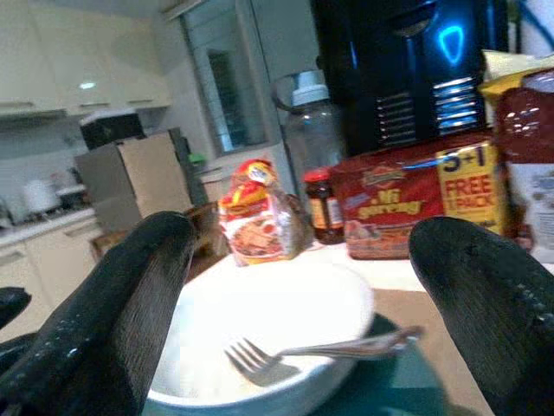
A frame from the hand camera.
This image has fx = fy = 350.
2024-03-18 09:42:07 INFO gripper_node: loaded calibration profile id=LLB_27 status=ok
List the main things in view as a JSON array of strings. ["white bowl", "fork", "red Mi Goreng noodle pack", "red and yellow food packet", "jar with red lid", "clear pitcher", "window", "kitchen cabinets", "black gripper fingers"]
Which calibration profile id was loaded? LLB_27
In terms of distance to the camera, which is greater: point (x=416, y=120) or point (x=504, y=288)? point (x=416, y=120)
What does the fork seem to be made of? The fork seems to be made of shiny metal.
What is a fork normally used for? Eating food
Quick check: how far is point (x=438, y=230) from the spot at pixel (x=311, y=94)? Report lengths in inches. 18.7 in
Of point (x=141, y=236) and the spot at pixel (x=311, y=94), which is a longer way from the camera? the spot at pixel (x=311, y=94)
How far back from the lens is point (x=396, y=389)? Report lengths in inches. 7.3 in
